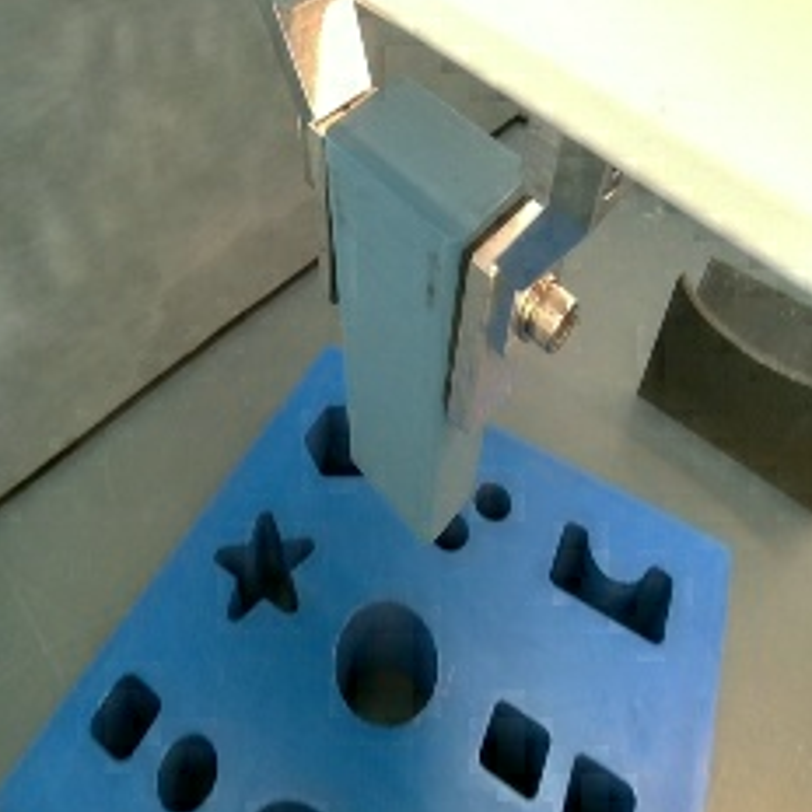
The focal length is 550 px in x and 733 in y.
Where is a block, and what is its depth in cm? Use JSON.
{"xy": [512, 698], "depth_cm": 22.0}
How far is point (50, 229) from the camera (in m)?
0.35
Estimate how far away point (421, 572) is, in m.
0.25
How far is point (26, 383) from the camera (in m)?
0.34
